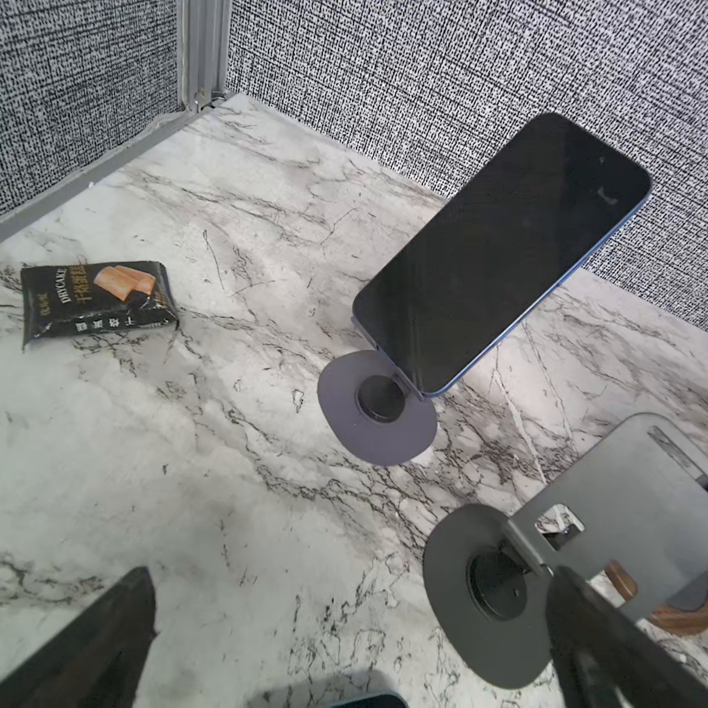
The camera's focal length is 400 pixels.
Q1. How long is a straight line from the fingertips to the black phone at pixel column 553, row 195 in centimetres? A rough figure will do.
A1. Approximately 19 cm.

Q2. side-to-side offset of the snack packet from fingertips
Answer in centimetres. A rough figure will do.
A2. Left: 14 cm.

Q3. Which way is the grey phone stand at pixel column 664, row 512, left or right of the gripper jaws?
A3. Right.

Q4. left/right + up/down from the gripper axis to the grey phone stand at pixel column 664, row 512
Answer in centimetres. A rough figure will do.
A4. Right: 13 cm, then down: 3 cm.

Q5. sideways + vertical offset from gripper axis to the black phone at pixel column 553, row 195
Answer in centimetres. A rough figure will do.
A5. Right: 10 cm, then up: 7 cm.

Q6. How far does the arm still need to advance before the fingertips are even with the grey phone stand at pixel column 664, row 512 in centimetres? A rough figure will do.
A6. Approximately 5 cm.

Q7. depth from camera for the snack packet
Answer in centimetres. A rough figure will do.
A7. Approximately 22 cm.

